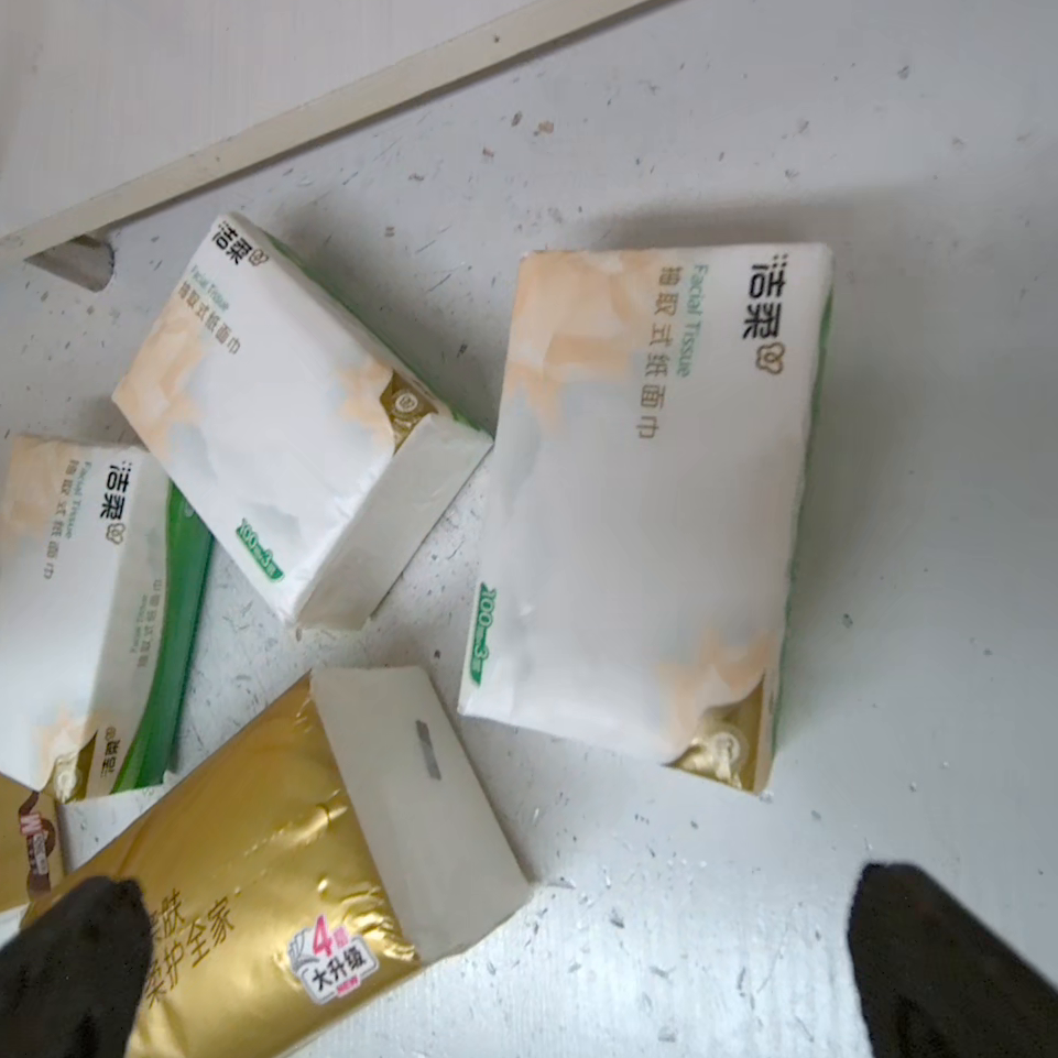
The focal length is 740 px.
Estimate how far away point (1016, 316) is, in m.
0.220
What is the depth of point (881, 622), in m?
0.225
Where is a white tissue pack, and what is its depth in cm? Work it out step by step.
Location: (667, 351)
Edge pixels: (489, 479), (797, 519)
Size in pixels = sqrt((797 - 489)**2 + (519 - 479)**2) = 311 px
Real size ~ 8.7 cm
Depth = focal length * real size / size in pixels = 740 * 8.7 / 311 = 20.7 cm
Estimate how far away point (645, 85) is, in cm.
28.0
